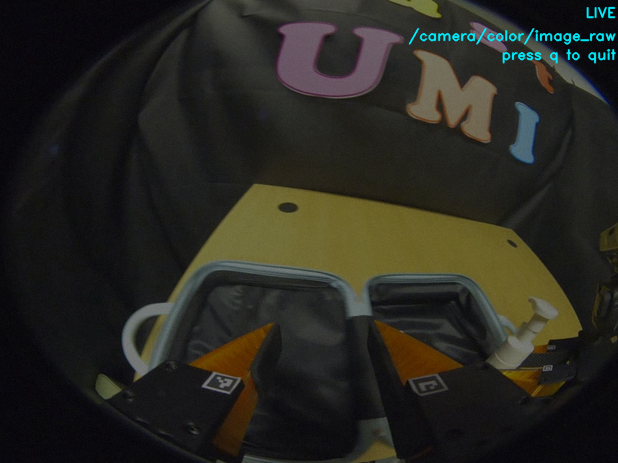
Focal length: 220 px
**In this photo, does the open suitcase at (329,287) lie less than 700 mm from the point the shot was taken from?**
yes

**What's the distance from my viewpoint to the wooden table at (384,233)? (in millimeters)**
approximately 533 mm

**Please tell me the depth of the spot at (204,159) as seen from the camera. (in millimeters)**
approximately 601 mm

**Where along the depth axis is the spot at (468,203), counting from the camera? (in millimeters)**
approximately 644 mm

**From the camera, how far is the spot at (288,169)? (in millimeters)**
approximately 638 mm

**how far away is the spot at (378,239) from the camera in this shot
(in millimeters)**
approximately 507 mm

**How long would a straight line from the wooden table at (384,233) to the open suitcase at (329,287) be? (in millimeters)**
approximately 302 mm

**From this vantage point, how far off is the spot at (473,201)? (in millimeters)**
approximately 635 mm

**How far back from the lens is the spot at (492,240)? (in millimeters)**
approximately 580 mm

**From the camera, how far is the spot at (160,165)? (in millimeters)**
approximately 553 mm

